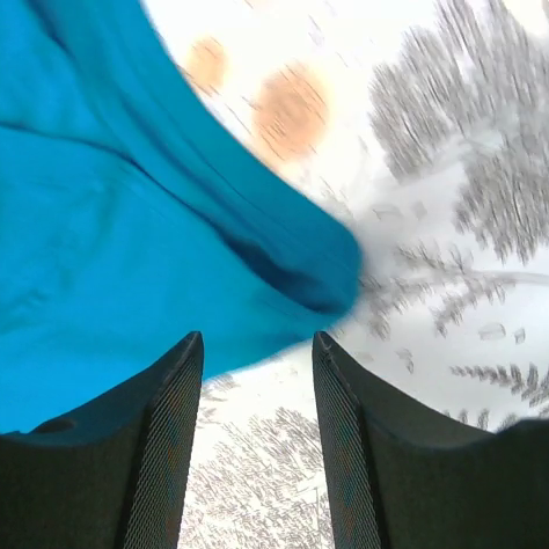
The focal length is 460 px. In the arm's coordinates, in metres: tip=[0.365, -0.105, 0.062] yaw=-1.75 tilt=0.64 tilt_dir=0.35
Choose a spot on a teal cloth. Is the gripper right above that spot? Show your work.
Teal cloth: pixel (81, 222)
Going straight down, the gripper lands at: (294, 299)
Gap right in the image: about -0.104 m
Gap up in the image: about 0.025 m
Image right, in the arm's axes = (cos(yaw), sin(yaw)) = (cos(-1.75), sin(-1.75)) = (-0.178, -0.984)
Image up, in the arm's axes = (-sin(yaw), cos(yaw)) = (0.984, -0.178)
Move = gap right * image right + gap up * image up = -0.104 * (-0.178, -0.984) + 0.025 * (0.984, -0.178) = (0.043, 0.098) m
Target = tip + move = (0.365, -0.105) + (0.043, 0.098) = (0.408, -0.007) m
Length of the move = sqrt(0.043^2 + 0.098^2) = 0.107 m
Lined up (within 0.02 m)? 0.107 >= 0.02, so no
